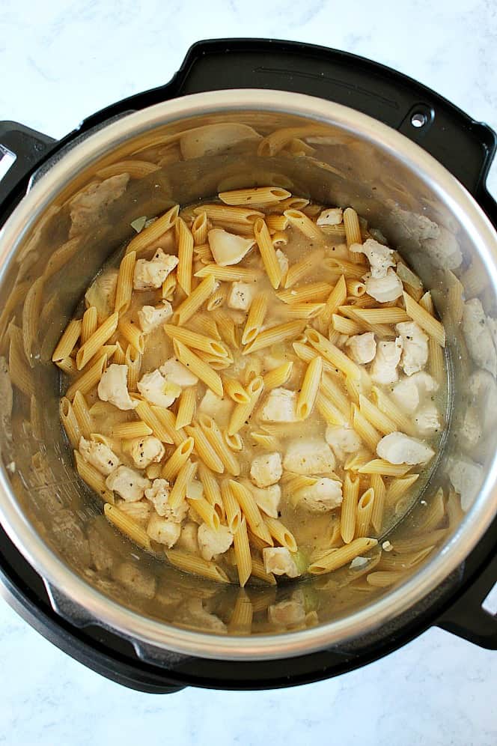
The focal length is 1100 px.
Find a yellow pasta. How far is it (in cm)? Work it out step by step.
Pixel: (184, 255)
Endpoints: (182, 218), (186, 294)
Apparent size = sqrt((186 - 182)^2 + (294 - 218)^2) = 76 px
Actual size: about 4.3 cm
Depth = focal length * actual size / apparent size = 1100 * 4.3 / 76 = 62.2 cm
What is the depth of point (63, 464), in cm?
62.5
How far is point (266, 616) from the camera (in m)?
0.594
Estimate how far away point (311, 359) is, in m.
0.626
